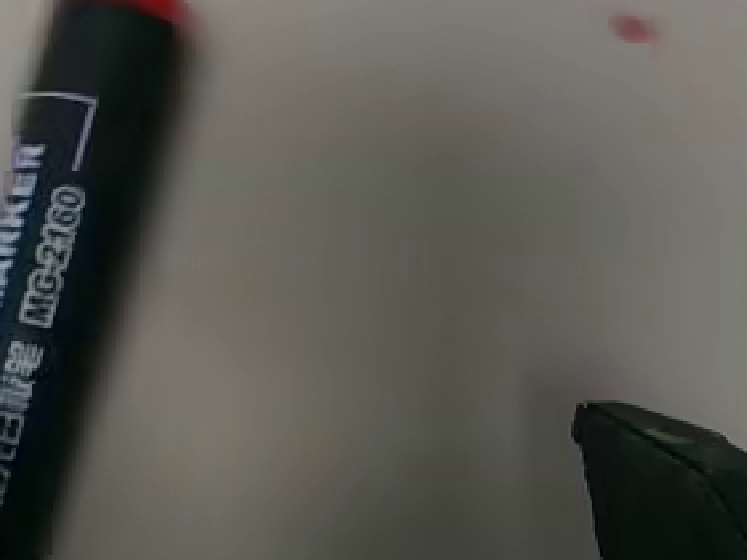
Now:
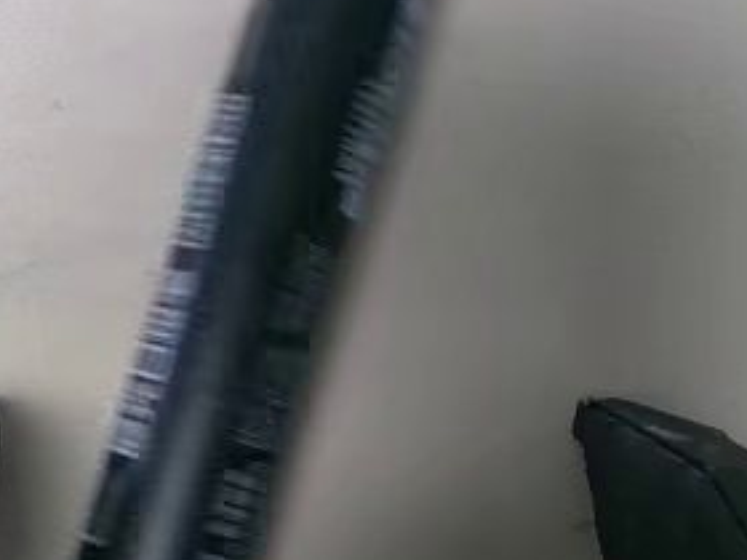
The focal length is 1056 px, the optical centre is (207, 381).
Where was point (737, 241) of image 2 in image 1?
[372, 308]
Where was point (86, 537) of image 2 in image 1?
out of view
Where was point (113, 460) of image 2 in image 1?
out of view
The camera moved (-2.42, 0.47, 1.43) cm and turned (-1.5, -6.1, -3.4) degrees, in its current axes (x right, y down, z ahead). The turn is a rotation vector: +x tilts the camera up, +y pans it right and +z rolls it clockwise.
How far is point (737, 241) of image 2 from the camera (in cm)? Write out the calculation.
In image 1: (372, 308)
Lens distortion: small
Without the rotation = (372, 308) rotated by (1.5, 6.1, 3.4) degrees = (495, 292)
Parallax in x = 495 - 737 = -242 px
Pixels from centre = 495 - 207 = 288 px
Depth = (focal length * move right - pixels from centre * move ahead) / parallax = (1056 * (-2.42) - 288 * 1.43) / (-242) = (-2555.52 - 411.84) / (-242) = -2967.36 / (-242) = 12.3 cm
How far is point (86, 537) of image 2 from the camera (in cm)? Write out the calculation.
In image 1: out of view, so can't triangulate
Depth by eye: about 11.5 cm
